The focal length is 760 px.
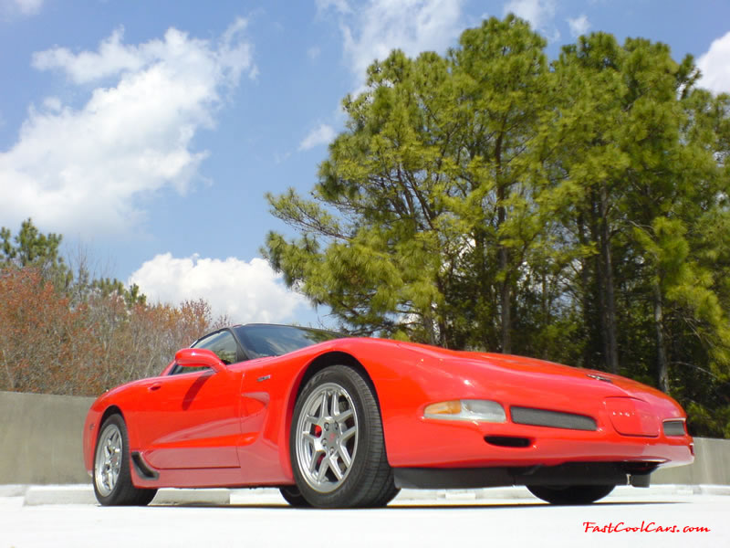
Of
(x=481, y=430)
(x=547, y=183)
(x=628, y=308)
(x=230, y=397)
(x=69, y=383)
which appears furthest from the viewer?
(x=69, y=383)

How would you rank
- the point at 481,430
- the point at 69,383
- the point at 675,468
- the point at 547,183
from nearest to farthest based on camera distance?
the point at 481,430 → the point at 675,468 → the point at 547,183 → the point at 69,383

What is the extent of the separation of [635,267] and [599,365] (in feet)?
9.37

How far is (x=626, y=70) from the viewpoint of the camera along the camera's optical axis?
21.2 metres

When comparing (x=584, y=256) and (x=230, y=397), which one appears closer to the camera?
(x=230, y=397)

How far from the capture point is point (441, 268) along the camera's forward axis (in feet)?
57.3

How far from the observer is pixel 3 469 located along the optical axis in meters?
8.16

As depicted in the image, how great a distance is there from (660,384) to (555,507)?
56.2 ft

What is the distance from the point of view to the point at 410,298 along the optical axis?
645 inches

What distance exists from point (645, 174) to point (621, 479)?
17387 millimetres

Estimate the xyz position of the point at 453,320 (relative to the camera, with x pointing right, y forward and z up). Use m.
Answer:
(2.13, 18.25, -1.10)

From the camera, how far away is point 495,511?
353 centimetres

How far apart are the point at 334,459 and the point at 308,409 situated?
32 cm

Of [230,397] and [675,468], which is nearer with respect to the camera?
[230,397]

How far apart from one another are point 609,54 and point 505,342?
9.98m

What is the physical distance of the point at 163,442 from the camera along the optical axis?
516 cm

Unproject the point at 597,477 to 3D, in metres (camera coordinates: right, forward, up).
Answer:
(1.16, 3.82, -1.02)

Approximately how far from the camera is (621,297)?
21062 millimetres

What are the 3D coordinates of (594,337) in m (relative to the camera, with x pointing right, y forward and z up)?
(6.25, 20.77, -1.73)

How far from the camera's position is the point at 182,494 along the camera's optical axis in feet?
19.1

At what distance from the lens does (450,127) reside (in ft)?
59.7

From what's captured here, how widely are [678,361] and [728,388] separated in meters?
1.48

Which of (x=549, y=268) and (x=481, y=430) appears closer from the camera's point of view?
(x=481, y=430)
